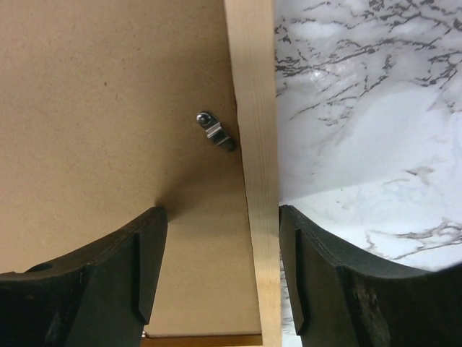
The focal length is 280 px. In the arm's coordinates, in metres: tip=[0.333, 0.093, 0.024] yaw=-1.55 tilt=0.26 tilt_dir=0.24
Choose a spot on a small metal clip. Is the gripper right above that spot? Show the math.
Small metal clip: pixel (207, 121)
Going straight down, the gripper lands at: (221, 207)
Gap right in the image ≈ -0.004 m
Gap up in the image ≈ 0.050 m
Image right, in the arm's axes = (cos(yaw), sin(yaw)) = (cos(-1.55), sin(-1.55)) = (0.021, -1.000)
Image up, in the arm's axes = (-sin(yaw), cos(yaw)) = (1.000, 0.021)
Move = gap right · image right + gap up · image up = -0.004 · (0.021, -1.000) + 0.050 · (1.000, 0.021) = (0.050, 0.005) m
New position = tip + move = (0.333, 0.093) + (0.050, 0.005) = (0.383, 0.098) m
Length of the move = √(0.050² + 0.005²) = 0.050 m
Lined up (within 0.02 m)? 0.050 ≥ 0.02, so no
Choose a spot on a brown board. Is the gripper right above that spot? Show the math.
Brown board: pixel (106, 79)
Going straight down, the gripper lands at: (221, 207)
Gap right in the image ≈ -0.045 m
Gap up in the image ≈ 0.068 m
Image right, in the arm's axes = (cos(yaw), sin(yaw)) = (cos(-1.55), sin(-1.55)) = (0.021, -1.000)
Image up, in the arm's axes = (-sin(yaw), cos(yaw)) = (1.000, 0.021)
Move = gap right · image right + gap up · image up = -0.045 · (0.021, -1.000) + 0.068 · (1.000, 0.021) = (0.067, 0.046) m
New position = tip + move = (0.333, 0.093) + (0.067, 0.046) = (0.400, 0.139) m
Length of the move = √(0.067² + 0.046²) = 0.081 m
Lined up (within 0.02 m)? 0.081 ≥ 0.02, so no
